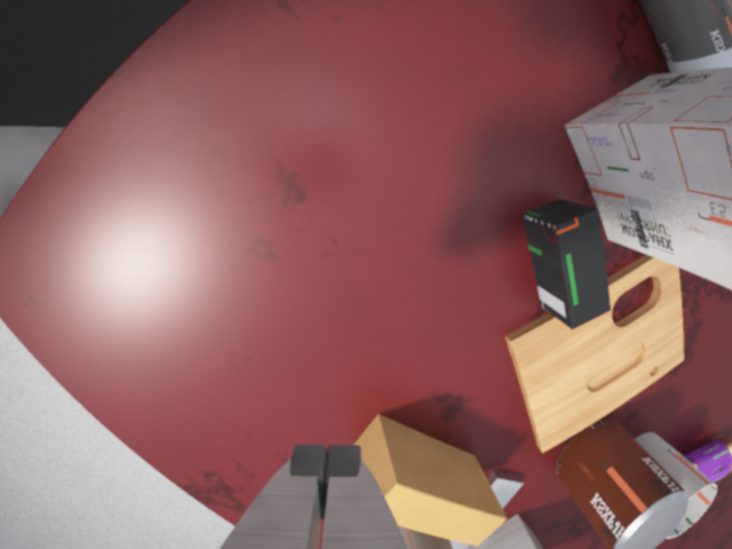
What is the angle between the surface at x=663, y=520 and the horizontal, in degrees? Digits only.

0

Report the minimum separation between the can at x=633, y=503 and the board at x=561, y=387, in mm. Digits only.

6

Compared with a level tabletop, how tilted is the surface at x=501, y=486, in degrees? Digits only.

1

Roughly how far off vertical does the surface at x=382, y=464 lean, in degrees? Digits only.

0

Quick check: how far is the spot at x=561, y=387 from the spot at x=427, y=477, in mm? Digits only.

126

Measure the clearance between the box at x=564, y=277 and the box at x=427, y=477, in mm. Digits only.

123

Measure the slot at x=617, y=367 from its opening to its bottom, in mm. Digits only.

5

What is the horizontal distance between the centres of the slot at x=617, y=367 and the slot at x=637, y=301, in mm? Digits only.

56

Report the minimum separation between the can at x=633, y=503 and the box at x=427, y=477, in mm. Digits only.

84

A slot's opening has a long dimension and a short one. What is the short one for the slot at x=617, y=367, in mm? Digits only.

24

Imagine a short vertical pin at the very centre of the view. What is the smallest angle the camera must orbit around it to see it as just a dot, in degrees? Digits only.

18

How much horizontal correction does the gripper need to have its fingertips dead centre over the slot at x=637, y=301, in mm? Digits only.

237

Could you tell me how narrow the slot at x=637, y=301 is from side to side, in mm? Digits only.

30

